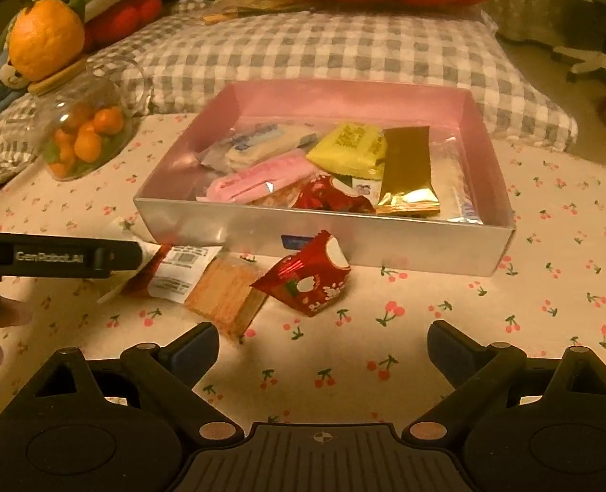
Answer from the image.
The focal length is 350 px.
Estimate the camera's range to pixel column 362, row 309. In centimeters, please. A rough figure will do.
21

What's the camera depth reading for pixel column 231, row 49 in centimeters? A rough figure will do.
38

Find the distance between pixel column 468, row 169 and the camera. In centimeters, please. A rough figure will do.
28

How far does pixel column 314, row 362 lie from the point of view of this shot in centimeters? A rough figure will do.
19

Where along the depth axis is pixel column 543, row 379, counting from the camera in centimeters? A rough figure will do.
7

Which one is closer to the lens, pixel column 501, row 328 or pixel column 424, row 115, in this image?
pixel column 501, row 328

